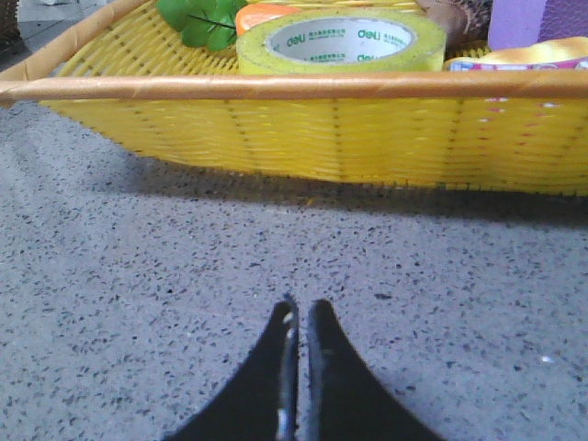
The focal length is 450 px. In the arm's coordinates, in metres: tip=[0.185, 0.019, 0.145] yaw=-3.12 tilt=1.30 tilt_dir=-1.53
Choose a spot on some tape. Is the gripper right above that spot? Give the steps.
Tape: at (327, 40)
Going straight down, the gripper lands at: (313, 414)
Offset right in the picture ≈ 0.025 m
Offset up in the picture ≈ 0.221 m
Picture right, in the arm's axes = (cos(yaw), sin(yaw)) = (cos(-3.12), sin(-3.12)) = (-1.000, -0.022)
Picture up, in the arm's axes = (-sin(yaw), cos(yaw)) = (0.022, -1.000)
Move = offset right × picture right + offset up × picture up = 0.025 × (-1.000, -0.022) + 0.221 × (0.022, -1.000) = (-0.020, -0.222) m
Goal = tip + move = (0.185, 0.019) + (-0.020, -0.222) = (0.165, -0.203) m
Distance to move = √((-0.020)² + (-0.222)²) = 0.223 m
Lined up (within 0.02 m)? 0.223 ≥ 0.02, so no
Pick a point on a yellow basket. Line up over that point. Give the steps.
Yellow basket: at (469, 130)
Going straight down, the gripper lands at: (313, 414)
Offset right in the picture ≈ 0.070 m
Offset up in the picture ≈ 0.084 m
Picture right, in the arm's axes = (cos(yaw), sin(yaw)) = (cos(-3.12), sin(-3.12)) = (-1.000, -0.022)
Picture up, in the arm's axes = (-sin(yaw), cos(yaw)) = (0.022, -1.000)
Move = offset right × picture right + offset up × picture up = 0.070 × (-1.000, -0.022) + 0.084 × (0.022, -1.000) = (-0.068, -0.086) m
Goal = tip + move = (0.185, 0.019) + (-0.068, -0.086) = (0.117, -0.067) m
Distance to move = √((-0.068)² + (-0.086)²) = 0.110 m
Lined up already (within 0.02 m)? 0.110 ≥ 0.02, so no
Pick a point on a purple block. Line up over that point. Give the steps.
Purple block: at (521, 23)
Going straight down, the gripper lands at: (313, 414)
Offset right in the picture ≈ 0.150 m
Offset up in the picture ≈ 0.229 m
Picture right, in the arm's axes = (cos(yaw), sin(yaw)) = (cos(-3.12), sin(-3.12)) = (-1.000, -0.022)
Picture up, in the arm's axes = (-sin(yaw), cos(yaw)) = (0.022, -1.000)
Move = offset right × picture right + offset up × picture up = 0.150 × (-1.000, -0.022) + 0.229 × (0.022, -1.000) = (-0.145, -0.232) m
Goal = tip + move = (0.185, 0.019) + (-0.145, -0.232) = (0.040, -0.213) m
Distance to move = √((-0.145)² + (-0.232)²) = 0.274 m
Lined up already (within 0.02 m)? 0.274 ≥ 0.02, so no
